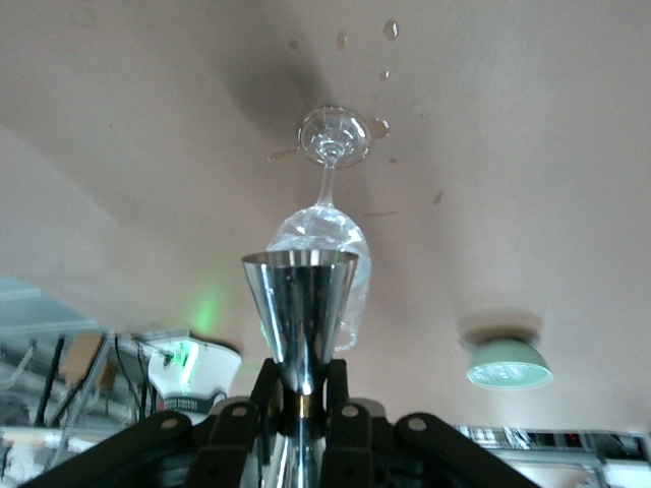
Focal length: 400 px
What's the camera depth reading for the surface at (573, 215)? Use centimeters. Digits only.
41.9

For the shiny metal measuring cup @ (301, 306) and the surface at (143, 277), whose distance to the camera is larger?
surface at (143, 277)

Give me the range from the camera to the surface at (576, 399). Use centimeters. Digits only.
91.7

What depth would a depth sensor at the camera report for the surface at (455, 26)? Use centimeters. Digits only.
27.6

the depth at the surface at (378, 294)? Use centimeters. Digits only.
60.0

